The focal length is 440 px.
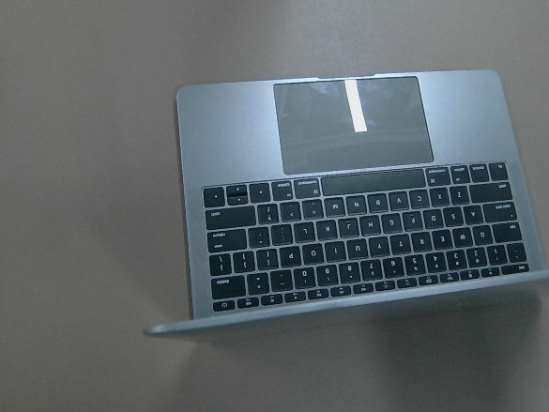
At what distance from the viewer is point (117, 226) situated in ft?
1.176

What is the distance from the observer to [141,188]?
0.367m

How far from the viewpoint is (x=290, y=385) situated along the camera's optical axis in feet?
1.135

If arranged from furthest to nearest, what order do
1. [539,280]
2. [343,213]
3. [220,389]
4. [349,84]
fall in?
[349,84] → [343,213] → [220,389] → [539,280]

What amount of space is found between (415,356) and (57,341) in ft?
0.930

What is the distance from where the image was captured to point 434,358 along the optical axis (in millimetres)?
361

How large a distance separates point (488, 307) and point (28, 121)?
42.2 centimetres

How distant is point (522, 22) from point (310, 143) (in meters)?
0.266

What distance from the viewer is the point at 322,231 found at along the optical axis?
0.364 meters

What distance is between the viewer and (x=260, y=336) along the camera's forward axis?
0.351 m

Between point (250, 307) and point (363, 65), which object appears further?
point (363, 65)

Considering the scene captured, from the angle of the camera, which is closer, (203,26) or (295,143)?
(295,143)

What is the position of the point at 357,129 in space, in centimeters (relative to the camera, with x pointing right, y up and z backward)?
(7.4, 6.8, -38.7)

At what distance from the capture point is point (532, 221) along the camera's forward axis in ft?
1.265

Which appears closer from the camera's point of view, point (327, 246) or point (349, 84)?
point (327, 246)

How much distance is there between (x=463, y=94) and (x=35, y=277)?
0.402m

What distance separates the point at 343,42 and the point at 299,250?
0.205 meters

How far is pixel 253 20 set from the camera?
40.9 cm

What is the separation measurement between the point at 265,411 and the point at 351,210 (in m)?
0.174

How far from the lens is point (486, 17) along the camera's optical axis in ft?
1.431

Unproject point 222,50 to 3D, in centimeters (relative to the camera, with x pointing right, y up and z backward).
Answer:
(-4.7, 14.3, -40.0)

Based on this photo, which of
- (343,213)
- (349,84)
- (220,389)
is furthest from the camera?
(349,84)

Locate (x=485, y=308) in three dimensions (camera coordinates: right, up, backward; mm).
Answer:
(182, -88, -373)
